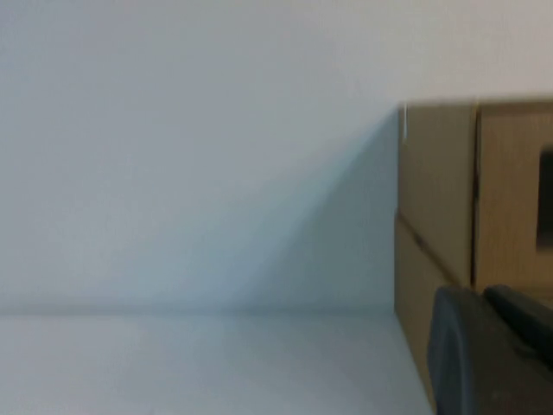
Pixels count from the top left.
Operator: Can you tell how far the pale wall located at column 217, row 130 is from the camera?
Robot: Approximately 52.4 cm.
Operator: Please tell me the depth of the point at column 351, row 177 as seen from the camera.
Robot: Approximately 53.8 cm.
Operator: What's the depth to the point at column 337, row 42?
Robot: Approximately 49.9 cm.
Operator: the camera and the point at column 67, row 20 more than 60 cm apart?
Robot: No.
